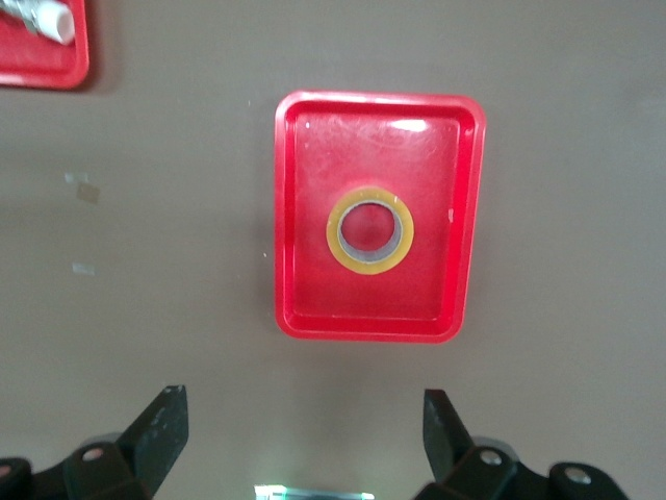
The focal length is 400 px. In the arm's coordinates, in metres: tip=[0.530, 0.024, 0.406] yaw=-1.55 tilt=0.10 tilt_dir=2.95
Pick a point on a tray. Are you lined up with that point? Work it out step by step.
Tray: pixel (296, 311)
Spot straight below the gripper: (329, 238)
Offset right in the picture ≈ -0.053 m
Offset up in the picture ≈ -0.119 m
Picture right, in the arm's axes = (cos(yaw), sin(yaw)) = (cos(-1.55), sin(-1.55)) = (0.021, -1.000)
Picture up, in the arm's axes = (-sin(yaw), cos(yaw)) = (1.000, 0.021)
Move = offset right * picture right + offset up * picture up = -0.053 * (0.021, -1.000) + (-0.119) * (1.000, 0.021) = (-0.120, 0.051) m
Target = tip + move = (0.530, 0.024) + (-0.120, 0.051) = (0.410, 0.075) m
Distance to move = sqrt((-0.120)^2 + 0.051^2) = 0.130 m
Lined up (within 0.02 m)? 0.130 >= 0.02, so no
